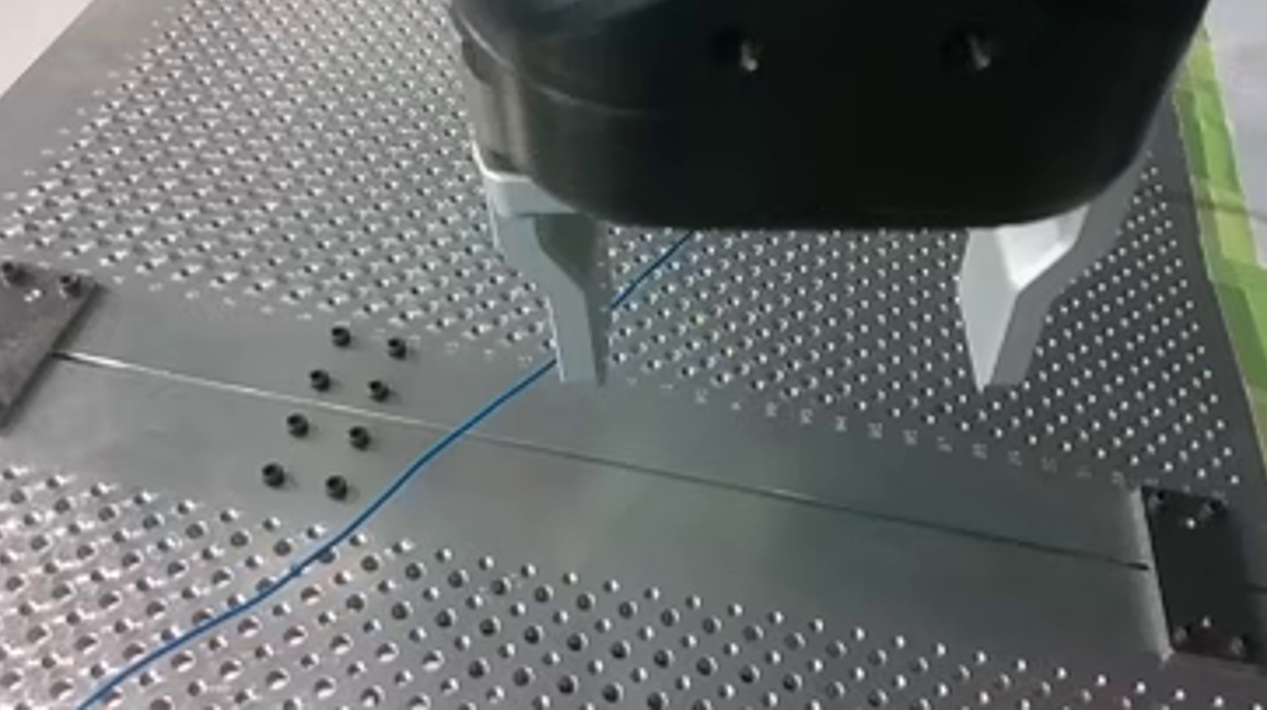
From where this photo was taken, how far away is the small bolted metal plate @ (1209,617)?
21.4 inches

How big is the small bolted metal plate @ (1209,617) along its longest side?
3.7 inches

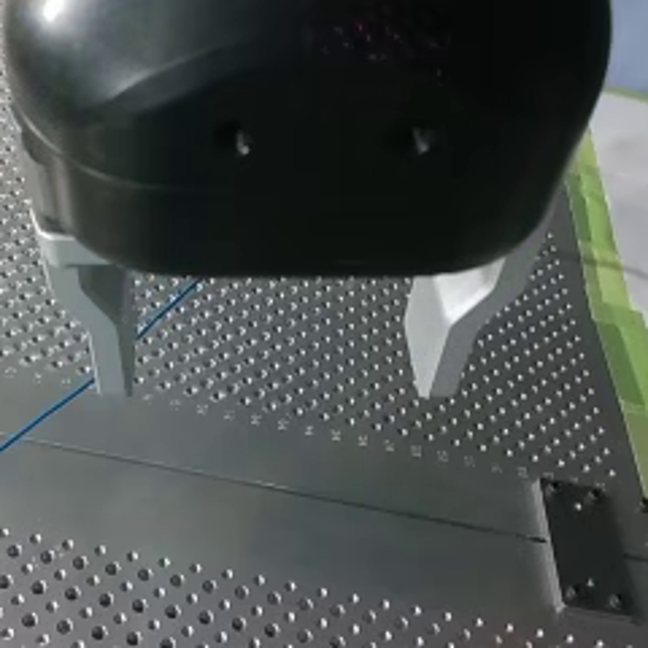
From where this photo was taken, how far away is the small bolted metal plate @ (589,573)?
21.6 inches

